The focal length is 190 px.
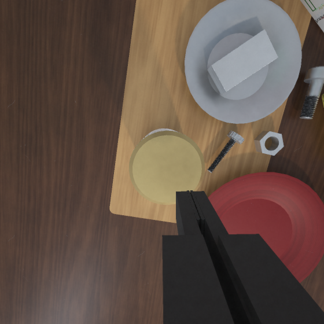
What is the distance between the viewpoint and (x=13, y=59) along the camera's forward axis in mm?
256

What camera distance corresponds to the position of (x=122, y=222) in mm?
307

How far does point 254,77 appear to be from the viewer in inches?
10.35

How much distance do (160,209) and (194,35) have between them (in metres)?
0.250

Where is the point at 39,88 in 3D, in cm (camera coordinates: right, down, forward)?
(-17.3, -10.4, 26.4)

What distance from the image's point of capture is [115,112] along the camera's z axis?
0.273 metres

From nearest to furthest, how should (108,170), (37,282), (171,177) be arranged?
(171,177) < (108,170) < (37,282)

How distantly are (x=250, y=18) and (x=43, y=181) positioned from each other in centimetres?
37.1

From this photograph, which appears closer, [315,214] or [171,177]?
[171,177]

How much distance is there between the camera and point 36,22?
248mm

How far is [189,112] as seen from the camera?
27.4 cm

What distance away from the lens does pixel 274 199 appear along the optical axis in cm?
29.8

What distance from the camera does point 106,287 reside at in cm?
33.1

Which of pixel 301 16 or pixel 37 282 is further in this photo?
pixel 37 282

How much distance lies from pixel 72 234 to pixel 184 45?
1.108 ft

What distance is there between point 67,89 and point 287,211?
387mm

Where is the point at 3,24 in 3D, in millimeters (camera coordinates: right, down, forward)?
(-210, -182, 248)
